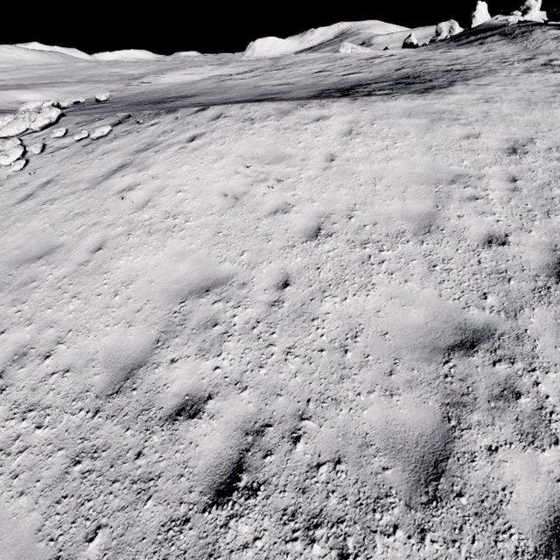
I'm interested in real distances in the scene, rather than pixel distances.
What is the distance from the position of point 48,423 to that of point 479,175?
9287mm

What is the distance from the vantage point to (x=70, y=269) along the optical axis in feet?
18.6

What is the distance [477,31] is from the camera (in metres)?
31.0

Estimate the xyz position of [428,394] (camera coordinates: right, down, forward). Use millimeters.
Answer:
(1852, 1426, 3496)

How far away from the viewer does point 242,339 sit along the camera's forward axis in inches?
169

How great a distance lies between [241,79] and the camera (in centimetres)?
2077

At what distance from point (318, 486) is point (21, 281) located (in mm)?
6640

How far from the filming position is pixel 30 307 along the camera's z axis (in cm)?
518

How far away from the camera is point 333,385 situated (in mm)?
3715

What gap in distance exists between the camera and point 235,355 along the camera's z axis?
4.15 meters

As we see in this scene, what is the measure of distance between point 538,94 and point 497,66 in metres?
8.55

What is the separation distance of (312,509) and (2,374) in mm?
4989

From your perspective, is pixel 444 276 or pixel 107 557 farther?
pixel 444 276

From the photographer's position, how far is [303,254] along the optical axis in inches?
207

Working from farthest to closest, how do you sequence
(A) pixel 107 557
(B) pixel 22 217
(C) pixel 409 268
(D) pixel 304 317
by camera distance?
1. (B) pixel 22 217
2. (C) pixel 409 268
3. (D) pixel 304 317
4. (A) pixel 107 557

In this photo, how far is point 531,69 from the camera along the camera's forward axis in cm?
1464

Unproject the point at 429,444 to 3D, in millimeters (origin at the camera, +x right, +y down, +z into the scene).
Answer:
(1675, 1852, 3145)

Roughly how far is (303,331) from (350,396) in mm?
1132

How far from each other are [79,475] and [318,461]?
289 centimetres

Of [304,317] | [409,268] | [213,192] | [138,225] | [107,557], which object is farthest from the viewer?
[213,192]

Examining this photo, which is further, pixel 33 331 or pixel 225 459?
pixel 33 331

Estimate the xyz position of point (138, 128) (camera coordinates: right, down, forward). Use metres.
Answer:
(-4.78, -5.13, 9.47)

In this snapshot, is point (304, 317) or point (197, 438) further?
point (304, 317)
